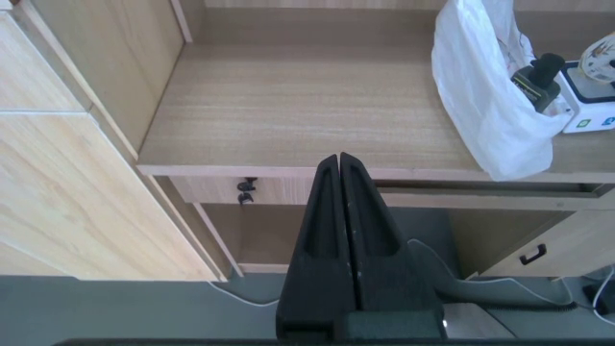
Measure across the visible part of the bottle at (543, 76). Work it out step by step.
True span ≈ 6.3 cm
Endpoints: (531, 62), (558, 95)
Apparent span = √((558 − 531)² + (95 − 62)²) = 43 px
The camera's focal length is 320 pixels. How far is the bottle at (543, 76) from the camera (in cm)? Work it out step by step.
Distance from the camera = focal length × true span / apparent span = 320 × 6.3 / 43 = 46.9 cm
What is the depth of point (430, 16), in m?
0.754
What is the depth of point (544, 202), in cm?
61.0
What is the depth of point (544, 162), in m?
0.484
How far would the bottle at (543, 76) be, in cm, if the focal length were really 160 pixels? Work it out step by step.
Distance from the camera = focal length × true span / apparent span = 160 × 6.3 / 43 = 23.4 cm
